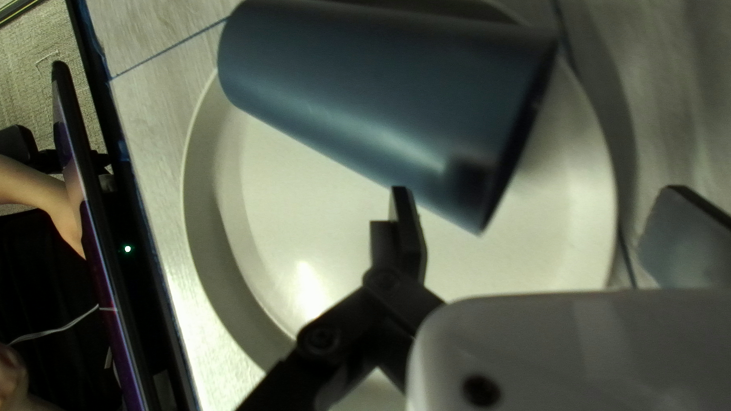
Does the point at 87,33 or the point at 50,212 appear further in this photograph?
the point at 50,212

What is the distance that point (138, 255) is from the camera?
327 millimetres

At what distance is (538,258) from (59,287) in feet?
2.368

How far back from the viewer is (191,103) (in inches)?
11.61

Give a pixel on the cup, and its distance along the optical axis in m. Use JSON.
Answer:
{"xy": [380, 99], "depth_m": 0.174}

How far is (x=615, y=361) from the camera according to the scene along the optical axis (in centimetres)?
7.0

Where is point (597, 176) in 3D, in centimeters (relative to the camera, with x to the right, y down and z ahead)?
(11.2, -1.3, 19.4)

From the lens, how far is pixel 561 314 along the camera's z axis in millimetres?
79

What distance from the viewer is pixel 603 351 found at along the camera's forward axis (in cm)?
7.1

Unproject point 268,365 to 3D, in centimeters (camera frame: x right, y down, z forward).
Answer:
(-6.0, 10.6, 26.5)

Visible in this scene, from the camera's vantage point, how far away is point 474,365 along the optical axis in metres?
0.072

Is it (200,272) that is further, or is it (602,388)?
(200,272)

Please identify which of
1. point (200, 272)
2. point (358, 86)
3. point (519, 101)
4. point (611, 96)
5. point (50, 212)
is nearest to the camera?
point (519, 101)

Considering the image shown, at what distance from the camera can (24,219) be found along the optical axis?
2.269 ft

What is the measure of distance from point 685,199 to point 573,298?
8.4 cm

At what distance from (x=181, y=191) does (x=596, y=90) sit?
25.4cm

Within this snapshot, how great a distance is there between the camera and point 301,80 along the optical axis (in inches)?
7.56

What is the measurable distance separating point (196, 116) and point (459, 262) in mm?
190
